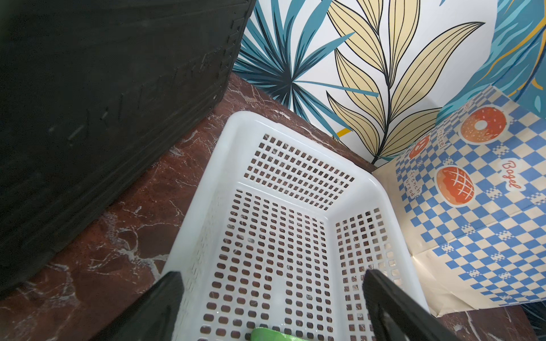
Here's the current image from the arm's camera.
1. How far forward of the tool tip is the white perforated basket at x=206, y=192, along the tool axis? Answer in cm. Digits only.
7.3
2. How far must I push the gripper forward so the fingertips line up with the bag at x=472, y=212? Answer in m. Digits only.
0.137
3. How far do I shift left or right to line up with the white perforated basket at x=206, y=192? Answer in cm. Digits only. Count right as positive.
-5.5
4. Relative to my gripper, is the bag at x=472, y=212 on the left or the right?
right
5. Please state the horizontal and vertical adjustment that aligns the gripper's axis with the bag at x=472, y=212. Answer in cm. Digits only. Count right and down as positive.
26.3, 7.3
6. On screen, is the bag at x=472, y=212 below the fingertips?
no
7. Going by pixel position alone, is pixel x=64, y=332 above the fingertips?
no
